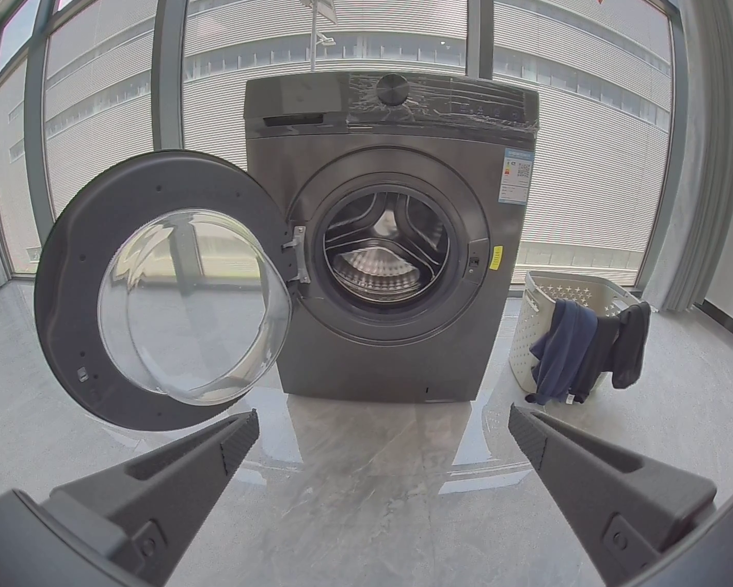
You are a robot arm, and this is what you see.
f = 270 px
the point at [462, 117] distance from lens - 0.414 meters
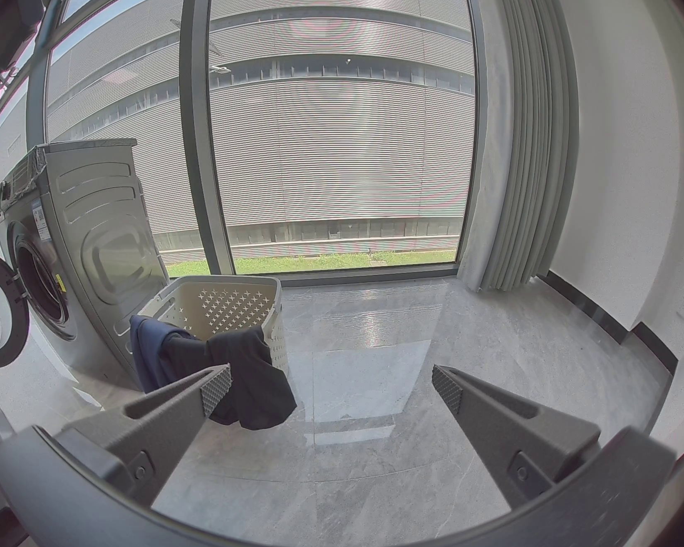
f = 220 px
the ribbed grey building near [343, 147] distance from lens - 0.958 meters
